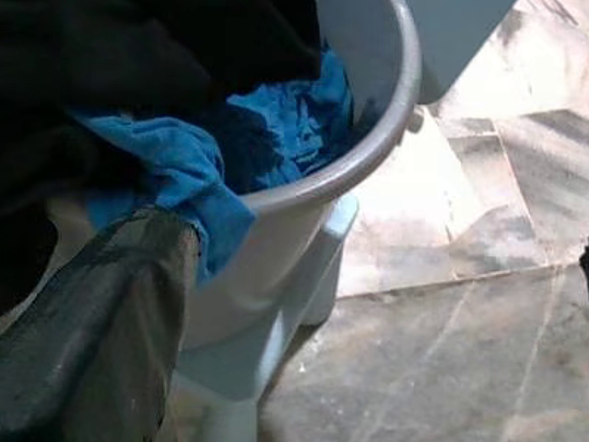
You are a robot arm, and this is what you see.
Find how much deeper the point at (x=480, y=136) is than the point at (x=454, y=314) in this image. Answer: 19.0 centimeters
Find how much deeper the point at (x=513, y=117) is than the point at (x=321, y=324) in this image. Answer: 26.3 centimeters
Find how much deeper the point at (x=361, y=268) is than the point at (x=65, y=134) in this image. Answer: 68.5 centimeters
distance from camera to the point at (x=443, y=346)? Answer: 90.7 centimeters
